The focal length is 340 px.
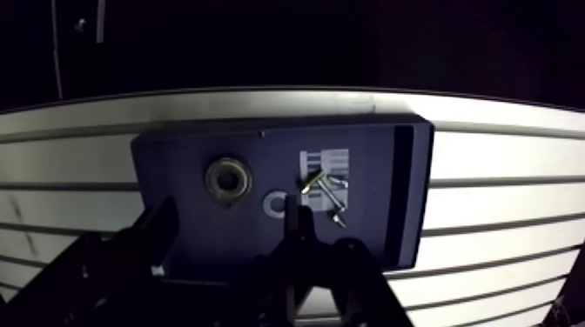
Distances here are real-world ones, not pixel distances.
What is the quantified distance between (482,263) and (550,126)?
0.158 metres

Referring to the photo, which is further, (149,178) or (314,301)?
(314,301)

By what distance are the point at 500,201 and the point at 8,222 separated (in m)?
0.513

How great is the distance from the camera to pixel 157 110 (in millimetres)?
233

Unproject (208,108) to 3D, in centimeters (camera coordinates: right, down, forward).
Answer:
(-5.8, -4.7, 23.4)

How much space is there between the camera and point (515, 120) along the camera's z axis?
0.792 ft

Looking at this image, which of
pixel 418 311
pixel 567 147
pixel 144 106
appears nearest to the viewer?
pixel 144 106

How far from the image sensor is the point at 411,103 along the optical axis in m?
0.236

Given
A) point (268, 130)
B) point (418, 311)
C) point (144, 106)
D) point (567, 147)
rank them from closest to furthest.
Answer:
point (268, 130) < point (144, 106) < point (567, 147) < point (418, 311)

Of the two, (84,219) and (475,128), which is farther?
(84,219)

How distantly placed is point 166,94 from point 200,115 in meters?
0.031

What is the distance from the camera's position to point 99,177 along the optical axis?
0.252 m

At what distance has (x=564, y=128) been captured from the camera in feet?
0.799

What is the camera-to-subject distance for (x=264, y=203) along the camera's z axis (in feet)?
0.838

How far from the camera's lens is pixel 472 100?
23.5 cm

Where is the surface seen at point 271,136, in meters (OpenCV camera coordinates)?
(-0.013, -0.025, 0.237)

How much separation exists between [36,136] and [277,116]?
0.726ft

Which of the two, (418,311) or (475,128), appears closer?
(475,128)

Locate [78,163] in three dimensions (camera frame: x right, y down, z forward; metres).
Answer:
(-0.181, -0.008, 0.246)

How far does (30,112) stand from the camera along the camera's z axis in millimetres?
226

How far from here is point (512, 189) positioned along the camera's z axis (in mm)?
268

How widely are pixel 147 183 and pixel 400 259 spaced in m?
0.206

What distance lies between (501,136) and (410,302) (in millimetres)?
192
